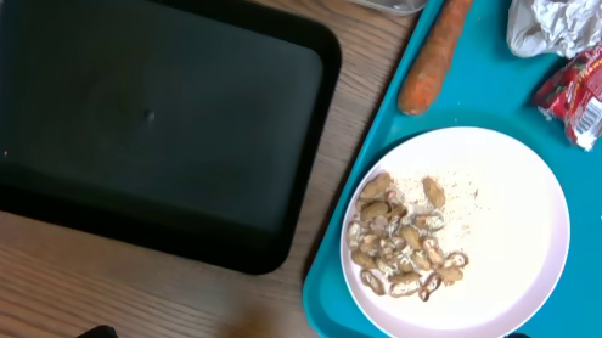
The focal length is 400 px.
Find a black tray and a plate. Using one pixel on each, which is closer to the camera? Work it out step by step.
Black tray: at (140, 123), depth ≈ 30.8 cm
Plate: at (505, 281), depth ≈ 33.9 cm
Depths: 30.8 < 33.9
Answer: black tray
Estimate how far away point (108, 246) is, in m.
0.326
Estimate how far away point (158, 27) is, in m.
0.295
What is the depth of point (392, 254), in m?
0.323
